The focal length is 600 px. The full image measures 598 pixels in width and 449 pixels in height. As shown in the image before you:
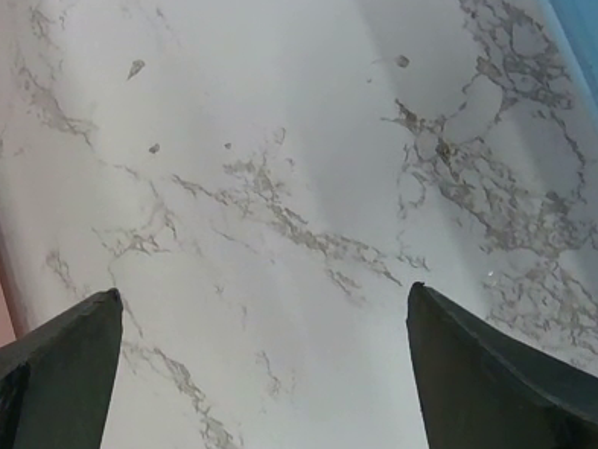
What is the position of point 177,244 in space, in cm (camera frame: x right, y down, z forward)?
(-5.5, 0.9, 26.7)

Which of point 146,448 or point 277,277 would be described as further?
point 146,448

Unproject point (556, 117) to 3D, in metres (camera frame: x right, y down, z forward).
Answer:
(0.080, -0.033, 0.189)

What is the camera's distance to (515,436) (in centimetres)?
8.7

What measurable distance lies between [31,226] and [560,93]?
262 mm

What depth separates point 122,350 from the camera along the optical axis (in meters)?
0.290

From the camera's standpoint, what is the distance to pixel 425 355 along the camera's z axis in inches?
5.32

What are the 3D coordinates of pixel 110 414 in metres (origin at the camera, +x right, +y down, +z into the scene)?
(-0.096, 0.097, 0.298)

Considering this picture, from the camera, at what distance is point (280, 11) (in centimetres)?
23.2

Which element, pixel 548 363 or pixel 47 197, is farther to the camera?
pixel 47 197

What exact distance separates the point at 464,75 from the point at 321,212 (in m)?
0.071

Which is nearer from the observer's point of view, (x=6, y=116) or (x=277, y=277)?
(x=277, y=277)

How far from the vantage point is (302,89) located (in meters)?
0.230

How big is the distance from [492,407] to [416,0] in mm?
154

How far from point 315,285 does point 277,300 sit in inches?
0.76

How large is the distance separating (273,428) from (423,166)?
0.126 meters

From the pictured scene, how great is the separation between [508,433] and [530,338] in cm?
11.9

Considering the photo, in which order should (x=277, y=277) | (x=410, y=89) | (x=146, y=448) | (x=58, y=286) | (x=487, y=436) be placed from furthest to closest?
(x=58, y=286) → (x=146, y=448) → (x=277, y=277) → (x=410, y=89) → (x=487, y=436)

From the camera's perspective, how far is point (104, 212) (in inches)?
11.32

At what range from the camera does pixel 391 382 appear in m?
0.223

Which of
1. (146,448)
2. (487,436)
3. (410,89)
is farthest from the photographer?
(146,448)

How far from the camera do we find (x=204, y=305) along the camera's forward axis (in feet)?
0.860

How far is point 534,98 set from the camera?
191mm
